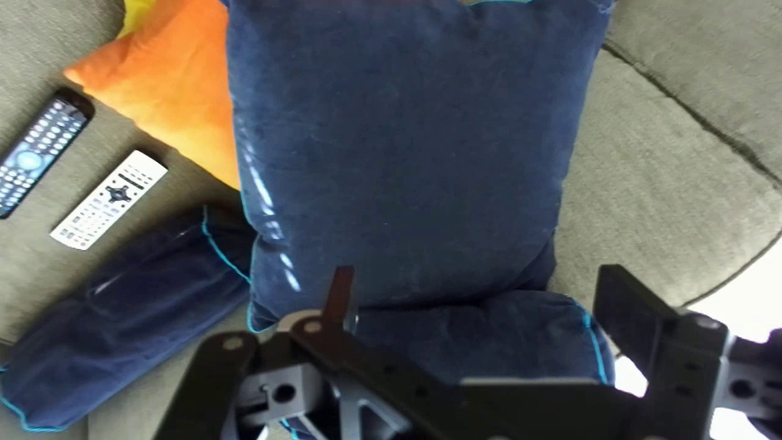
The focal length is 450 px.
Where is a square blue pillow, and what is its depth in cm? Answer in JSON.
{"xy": [397, 140], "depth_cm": 42.5}
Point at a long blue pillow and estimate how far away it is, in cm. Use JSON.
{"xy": [131, 311], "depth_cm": 66.6}
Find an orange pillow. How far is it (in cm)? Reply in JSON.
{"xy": [174, 98], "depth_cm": 48.0}
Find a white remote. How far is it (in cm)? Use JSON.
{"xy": [109, 200], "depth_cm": 66.6}
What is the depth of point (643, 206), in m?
0.63
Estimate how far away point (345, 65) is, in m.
0.39
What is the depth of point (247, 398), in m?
0.10
